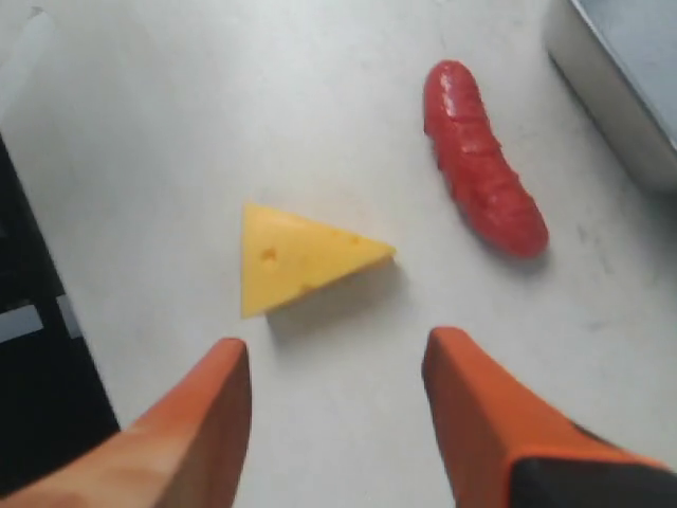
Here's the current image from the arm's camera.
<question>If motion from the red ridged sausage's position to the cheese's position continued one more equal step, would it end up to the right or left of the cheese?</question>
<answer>left</answer>
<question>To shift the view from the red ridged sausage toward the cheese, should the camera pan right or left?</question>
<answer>left</answer>
